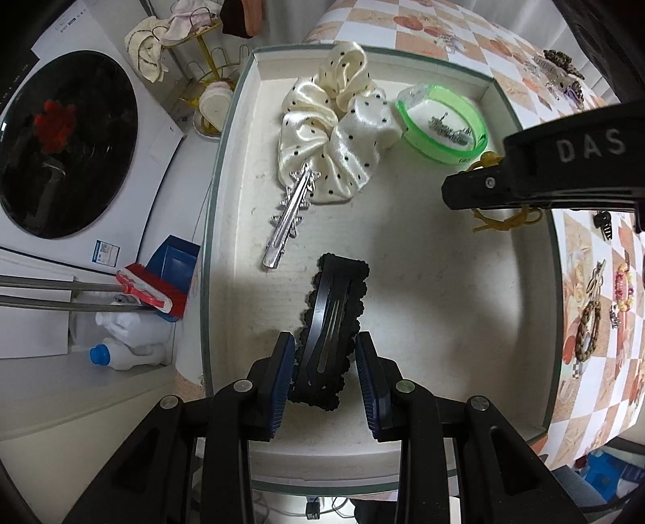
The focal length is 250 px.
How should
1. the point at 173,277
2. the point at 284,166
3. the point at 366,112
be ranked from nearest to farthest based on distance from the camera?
the point at 366,112, the point at 284,166, the point at 173,277

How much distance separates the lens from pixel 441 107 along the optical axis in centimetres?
15.3

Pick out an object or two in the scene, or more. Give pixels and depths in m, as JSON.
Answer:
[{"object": "black scalloped snap hair clip", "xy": [329, 319], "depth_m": 0.127}, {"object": "shallow white box tray", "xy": [369, 460], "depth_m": 0.119}]

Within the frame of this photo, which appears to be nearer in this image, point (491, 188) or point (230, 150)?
point (491, 188)

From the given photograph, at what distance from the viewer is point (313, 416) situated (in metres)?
0.128

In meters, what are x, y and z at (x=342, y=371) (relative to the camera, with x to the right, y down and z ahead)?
(0.009, 0.051, 0.125)

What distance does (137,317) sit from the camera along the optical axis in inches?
20.52

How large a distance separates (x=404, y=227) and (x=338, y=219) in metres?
0.040

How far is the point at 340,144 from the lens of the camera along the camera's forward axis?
0.118 metres

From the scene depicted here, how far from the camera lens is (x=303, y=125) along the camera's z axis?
0.396 ft

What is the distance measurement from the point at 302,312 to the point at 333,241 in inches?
1.70

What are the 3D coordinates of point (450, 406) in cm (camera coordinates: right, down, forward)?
(4.2, 4.4, 6.7)

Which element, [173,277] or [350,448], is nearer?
[350,448]

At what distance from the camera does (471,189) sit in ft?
0.323

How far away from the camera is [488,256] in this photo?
13.8cm

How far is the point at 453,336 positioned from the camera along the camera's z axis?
132 mm

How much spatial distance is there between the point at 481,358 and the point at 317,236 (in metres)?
0.130
